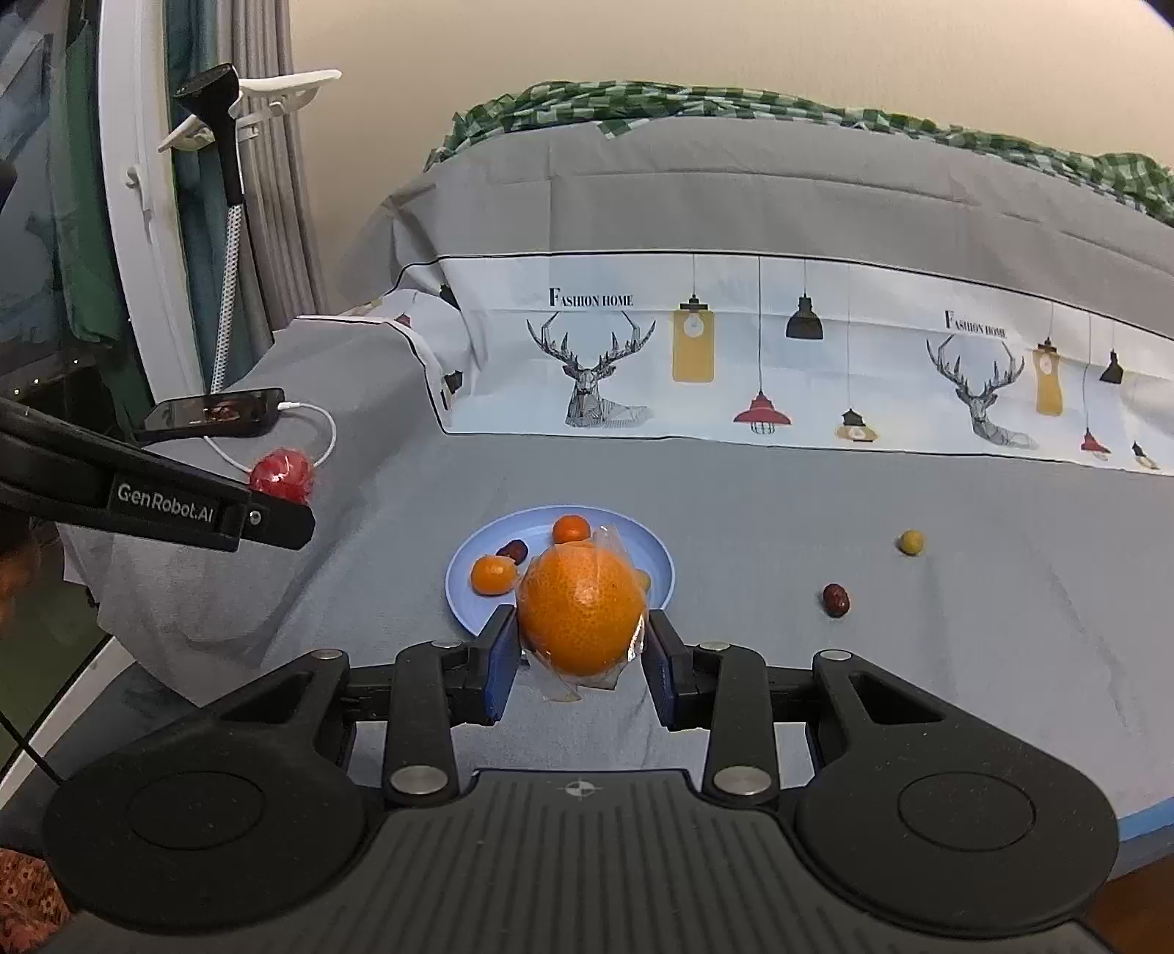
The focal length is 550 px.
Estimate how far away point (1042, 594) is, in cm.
40.6
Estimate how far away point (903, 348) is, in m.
0.70
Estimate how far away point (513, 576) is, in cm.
47.8
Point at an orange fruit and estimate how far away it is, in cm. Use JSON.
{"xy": [580, 601], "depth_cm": 12.7}
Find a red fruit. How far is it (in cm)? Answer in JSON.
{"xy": [283, 475], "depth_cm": 19.9}
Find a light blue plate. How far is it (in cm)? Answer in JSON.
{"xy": [532, 525], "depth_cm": 54.9}
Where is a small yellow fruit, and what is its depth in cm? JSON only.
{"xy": [910, 544], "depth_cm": 48.6}
